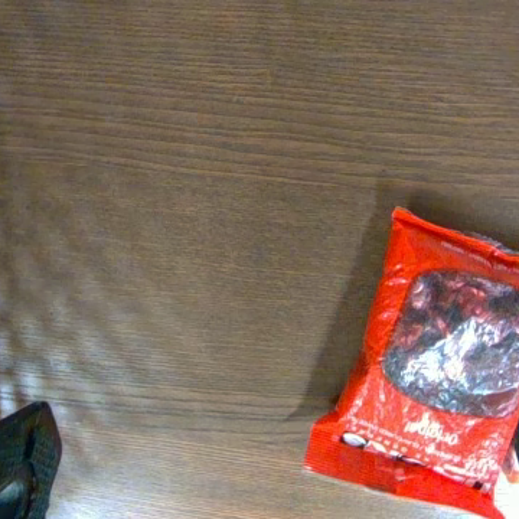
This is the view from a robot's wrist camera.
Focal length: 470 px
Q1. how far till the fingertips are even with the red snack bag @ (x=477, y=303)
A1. Around 14.1 cm

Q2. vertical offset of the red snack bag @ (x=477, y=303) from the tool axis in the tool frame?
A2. 5.7 cm down

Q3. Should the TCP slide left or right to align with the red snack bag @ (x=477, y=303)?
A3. Right

